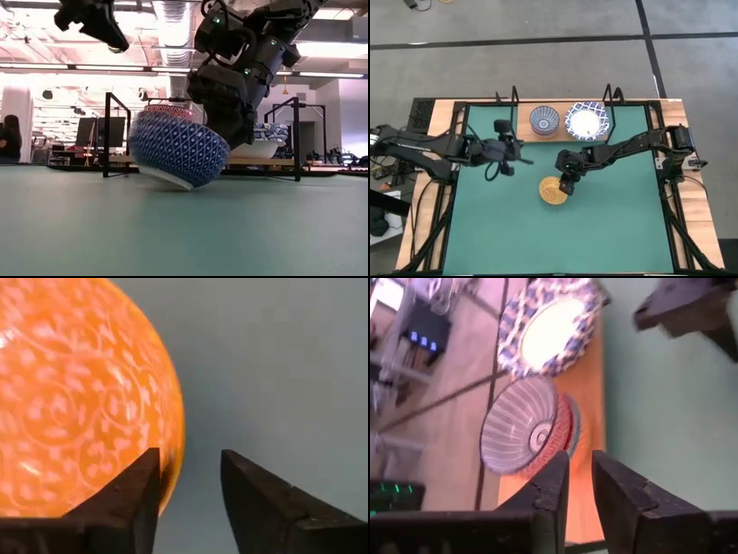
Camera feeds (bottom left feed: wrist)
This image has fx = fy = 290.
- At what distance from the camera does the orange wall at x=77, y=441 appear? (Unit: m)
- 0.131 m
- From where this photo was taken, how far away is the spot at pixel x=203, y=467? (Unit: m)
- 0.149 m
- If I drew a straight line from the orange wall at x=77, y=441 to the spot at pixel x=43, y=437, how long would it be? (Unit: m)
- 0.017 m
